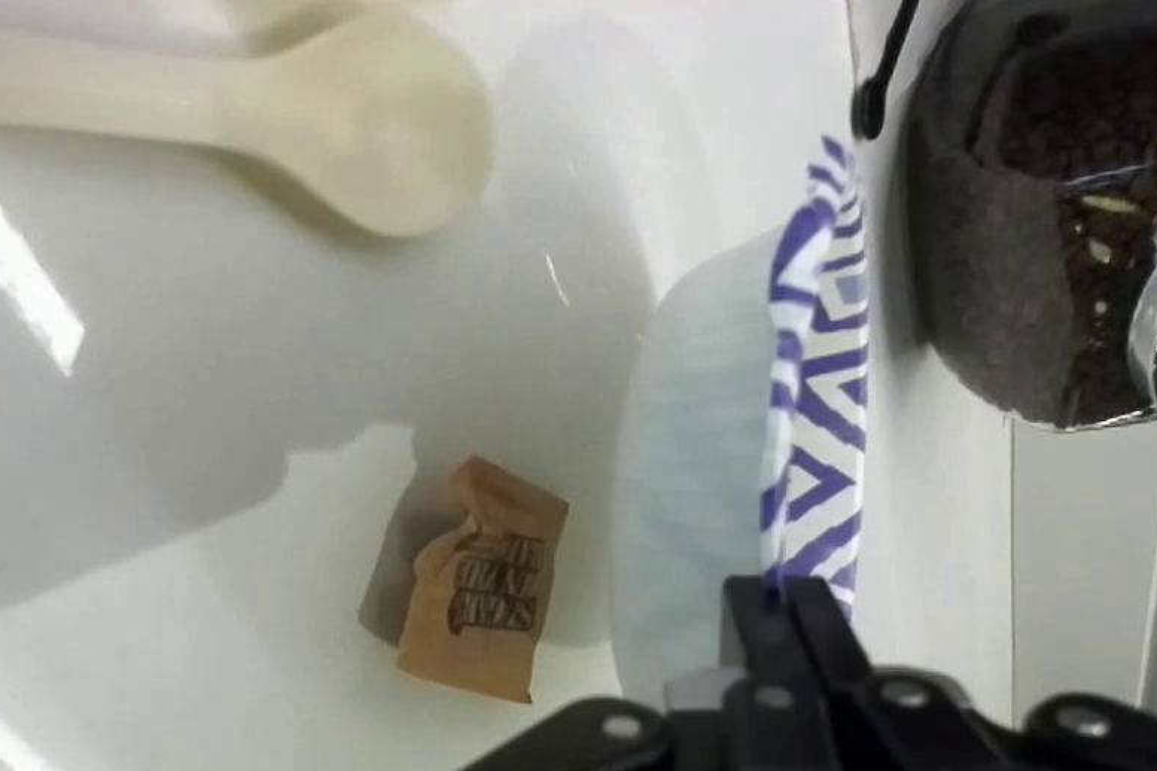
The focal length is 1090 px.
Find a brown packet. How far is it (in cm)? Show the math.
Location: (487, 597)
Edge pixels: (460, 688), (504, 468)
Span in the image = √((504 − 460)² + (688 − 468)²) = 224 px
Physical span ≈ 4.7 cm
Distance = focal length × physical span / span in the image = 1090 × 4.7 / 224 = 22.9 cm
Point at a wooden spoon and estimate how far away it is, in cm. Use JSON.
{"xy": [370, 122], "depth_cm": 18.2}
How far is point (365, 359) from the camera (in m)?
0.201
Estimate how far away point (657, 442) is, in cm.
18.1
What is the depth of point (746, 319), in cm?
17.4
